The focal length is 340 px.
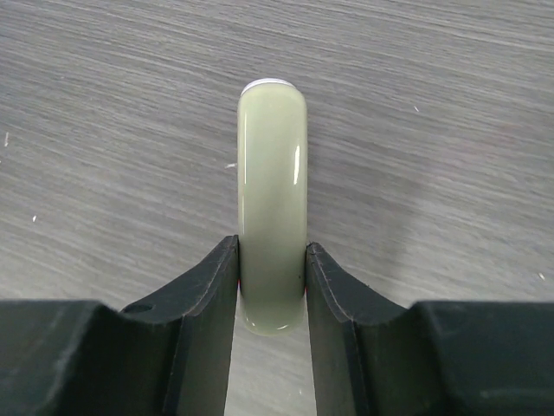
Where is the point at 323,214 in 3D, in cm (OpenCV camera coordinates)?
(2.8, 0.4, 21.0)

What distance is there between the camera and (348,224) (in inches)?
8.15

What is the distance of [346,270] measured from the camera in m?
0.204

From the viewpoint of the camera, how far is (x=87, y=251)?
0.761 feet

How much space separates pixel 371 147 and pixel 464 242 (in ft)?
0.254

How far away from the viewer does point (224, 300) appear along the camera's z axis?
108 millimetres

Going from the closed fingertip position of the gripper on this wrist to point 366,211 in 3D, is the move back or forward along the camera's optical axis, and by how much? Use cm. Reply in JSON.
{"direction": "forward", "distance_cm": 5.7}

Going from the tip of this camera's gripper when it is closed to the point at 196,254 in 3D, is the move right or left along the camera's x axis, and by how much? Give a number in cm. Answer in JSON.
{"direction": "left", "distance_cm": 5.0}

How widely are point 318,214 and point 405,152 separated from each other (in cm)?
6.5

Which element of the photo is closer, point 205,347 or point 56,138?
point 205,347

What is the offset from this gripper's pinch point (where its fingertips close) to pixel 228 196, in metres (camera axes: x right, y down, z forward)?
(-0.029, -0.025, 0.071)

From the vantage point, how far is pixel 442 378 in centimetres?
3.5

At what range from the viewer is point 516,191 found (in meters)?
0.194

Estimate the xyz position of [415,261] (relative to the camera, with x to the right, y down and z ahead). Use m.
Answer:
(0.081, 0.032, 0.198)

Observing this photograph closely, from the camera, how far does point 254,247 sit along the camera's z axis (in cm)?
13.5

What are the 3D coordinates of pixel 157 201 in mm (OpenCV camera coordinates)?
(-81, -4, 228)

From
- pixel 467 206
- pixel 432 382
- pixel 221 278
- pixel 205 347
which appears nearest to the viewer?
pixel 432 382

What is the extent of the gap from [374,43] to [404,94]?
0.039m

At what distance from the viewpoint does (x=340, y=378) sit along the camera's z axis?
0.232 feet

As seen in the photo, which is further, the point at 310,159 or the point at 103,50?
the point at 103,50

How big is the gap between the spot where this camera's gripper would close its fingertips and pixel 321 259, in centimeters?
3.6

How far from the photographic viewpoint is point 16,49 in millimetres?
261

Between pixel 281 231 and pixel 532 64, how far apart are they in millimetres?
191

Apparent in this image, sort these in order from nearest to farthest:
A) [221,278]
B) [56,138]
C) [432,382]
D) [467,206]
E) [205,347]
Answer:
[432,382] < [205,347] < [221,278] < [467,206] < [56,138]

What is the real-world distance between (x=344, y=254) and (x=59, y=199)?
0.202 m

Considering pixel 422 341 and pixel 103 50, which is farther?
pixel 103 50
